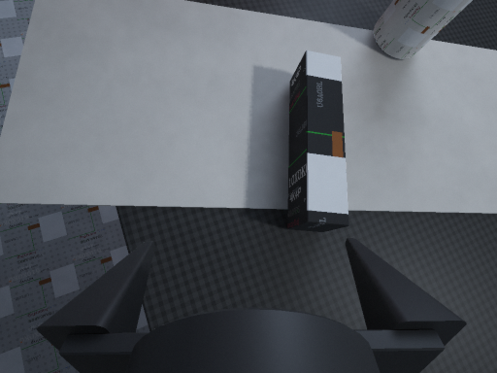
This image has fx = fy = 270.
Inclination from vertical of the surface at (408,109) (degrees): 90°
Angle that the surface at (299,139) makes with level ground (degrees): 90°
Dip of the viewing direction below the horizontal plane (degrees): 71°
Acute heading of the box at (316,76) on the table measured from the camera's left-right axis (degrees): 87°
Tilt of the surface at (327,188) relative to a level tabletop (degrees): 0°
